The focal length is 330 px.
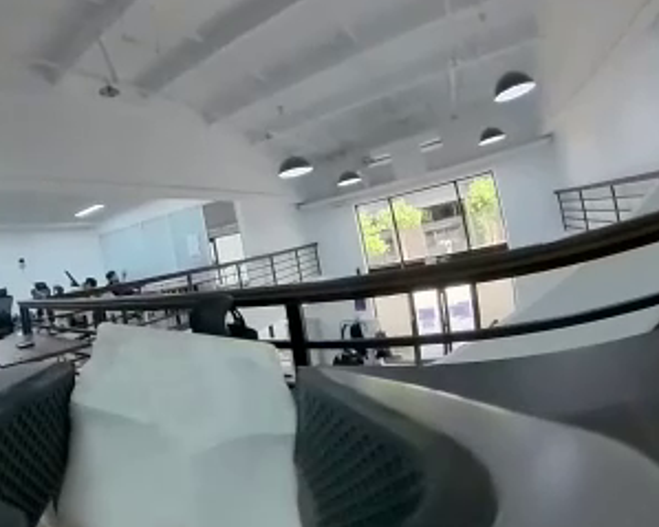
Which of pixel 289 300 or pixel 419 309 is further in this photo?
pixel 419 309

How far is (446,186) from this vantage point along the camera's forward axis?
7.085 metres

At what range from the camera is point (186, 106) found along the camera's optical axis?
484.6cm

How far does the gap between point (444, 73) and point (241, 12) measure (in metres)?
3.704

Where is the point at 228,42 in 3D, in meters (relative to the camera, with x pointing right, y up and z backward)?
(-1.031, 2.640, -3.375)

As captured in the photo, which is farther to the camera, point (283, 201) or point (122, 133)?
point (283, 201)

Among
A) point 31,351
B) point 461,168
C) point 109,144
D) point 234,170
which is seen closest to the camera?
point 31,351

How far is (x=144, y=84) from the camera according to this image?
3778 millimetres

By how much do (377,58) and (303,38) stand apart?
4.511 feet

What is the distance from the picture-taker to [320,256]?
7641 millimetres

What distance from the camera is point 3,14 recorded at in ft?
4.836

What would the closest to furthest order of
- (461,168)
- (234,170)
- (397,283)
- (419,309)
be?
(397,283) → (234,170) → (461,168) → (419,309)

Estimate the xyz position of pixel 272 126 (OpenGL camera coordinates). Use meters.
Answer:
(-0.989, 2.644, -6.180)

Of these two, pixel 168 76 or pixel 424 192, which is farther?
pixel 424 192

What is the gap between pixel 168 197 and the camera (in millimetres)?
4684

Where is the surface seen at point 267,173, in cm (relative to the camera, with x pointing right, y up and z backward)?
(-122.4, 189.3, -687.5)

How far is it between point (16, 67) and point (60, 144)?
3.625 feet

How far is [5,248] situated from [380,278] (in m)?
7.117

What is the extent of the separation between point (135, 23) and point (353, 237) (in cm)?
581.3

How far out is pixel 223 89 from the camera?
475.1 cm

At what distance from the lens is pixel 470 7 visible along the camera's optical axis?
12.614ft

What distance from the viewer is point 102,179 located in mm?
3378

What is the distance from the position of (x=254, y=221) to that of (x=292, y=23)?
3.722 m
